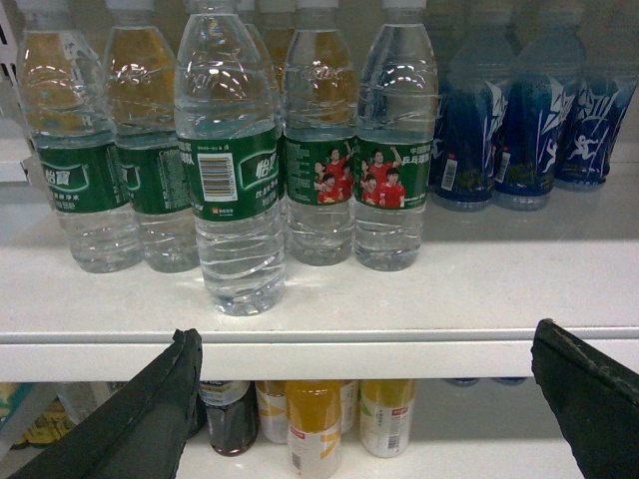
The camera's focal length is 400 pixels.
Depth reading at the white shelf seen at (449,344)? 28.8 cm
Distance of the spot at pixel (570,87) relative to the white shelf seen at (449,344)? 31.7 cm
closer one? the spot at pixel (381,97) / the spot at pixel (505,59) The spot at pixel (381,97)
